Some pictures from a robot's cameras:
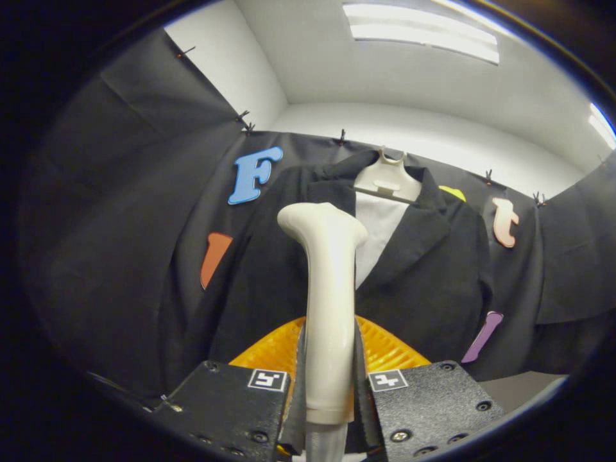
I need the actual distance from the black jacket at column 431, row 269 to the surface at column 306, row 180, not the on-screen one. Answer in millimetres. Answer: 101
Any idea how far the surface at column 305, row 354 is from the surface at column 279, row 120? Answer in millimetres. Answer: 1090
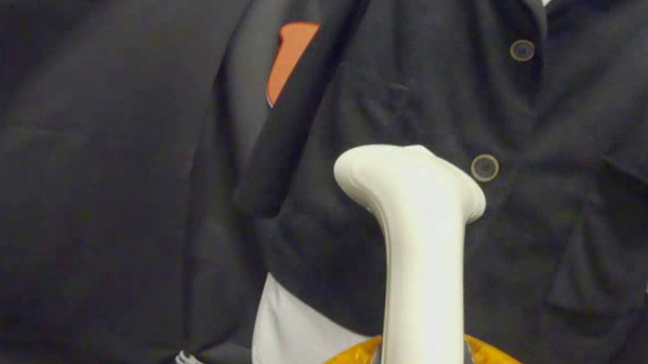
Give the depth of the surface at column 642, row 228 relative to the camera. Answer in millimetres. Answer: 81
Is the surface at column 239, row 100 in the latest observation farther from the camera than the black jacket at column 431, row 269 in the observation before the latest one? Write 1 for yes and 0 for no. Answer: 1
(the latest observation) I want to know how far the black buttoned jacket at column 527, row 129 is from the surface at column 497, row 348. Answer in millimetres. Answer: 86
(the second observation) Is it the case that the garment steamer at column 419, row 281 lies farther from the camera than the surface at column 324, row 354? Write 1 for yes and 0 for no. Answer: 0
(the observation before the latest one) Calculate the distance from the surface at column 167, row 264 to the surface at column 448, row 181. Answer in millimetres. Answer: 553
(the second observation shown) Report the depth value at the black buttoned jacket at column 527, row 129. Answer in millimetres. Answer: 98
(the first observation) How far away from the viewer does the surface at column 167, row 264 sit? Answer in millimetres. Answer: 314
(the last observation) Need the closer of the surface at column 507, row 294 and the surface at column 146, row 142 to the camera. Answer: surface at column 507, row 294
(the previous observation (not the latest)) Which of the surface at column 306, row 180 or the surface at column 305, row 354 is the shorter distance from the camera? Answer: surface at column 305, row 354
